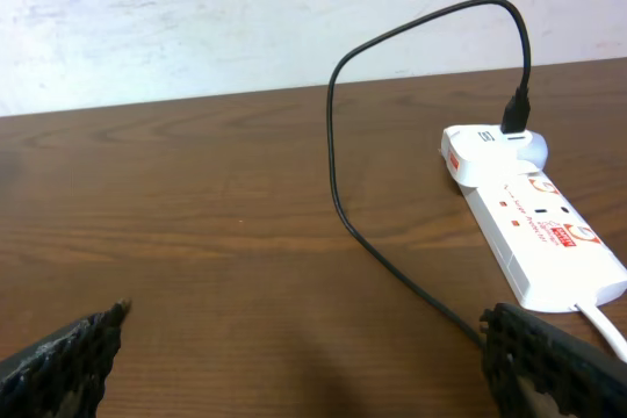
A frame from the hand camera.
The black plug at (x=518, y=106) - up or down from the gripper's centerline in the wrist image? Tell me briefly.
Up, in the camera frame.
How far must the end effector move forward until its tips are level with the black plug at (x=518, y=106)? Tell me briefly.
222 mm along the approach axis.
Does the end effector have to travel left to line up with the black plug at (x=518, y=106)? True or false?
false
